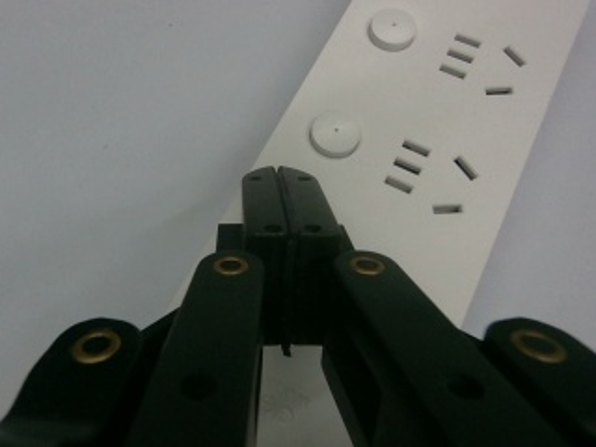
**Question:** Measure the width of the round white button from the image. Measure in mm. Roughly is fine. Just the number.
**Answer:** 15

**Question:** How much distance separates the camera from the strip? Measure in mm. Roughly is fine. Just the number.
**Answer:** 119

